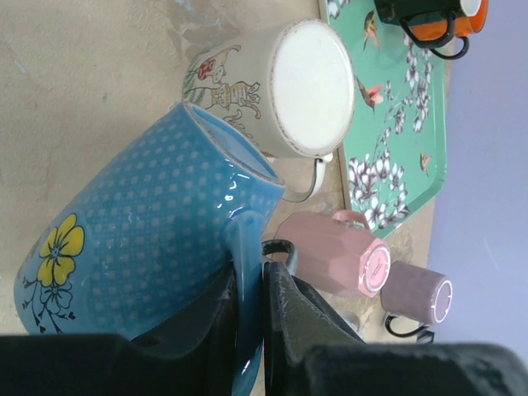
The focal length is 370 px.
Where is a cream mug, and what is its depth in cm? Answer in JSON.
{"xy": [273, 81], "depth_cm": 24.4}
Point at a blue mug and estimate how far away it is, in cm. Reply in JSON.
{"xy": [170, 212], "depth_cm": 12.9}
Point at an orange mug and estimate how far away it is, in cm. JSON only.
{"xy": [431, 28], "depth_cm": 48.6}
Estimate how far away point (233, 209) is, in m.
0.132
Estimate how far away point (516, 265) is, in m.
0.661
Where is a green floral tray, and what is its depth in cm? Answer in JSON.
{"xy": [394, 144], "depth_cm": 56.9}
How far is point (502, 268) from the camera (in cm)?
67.6
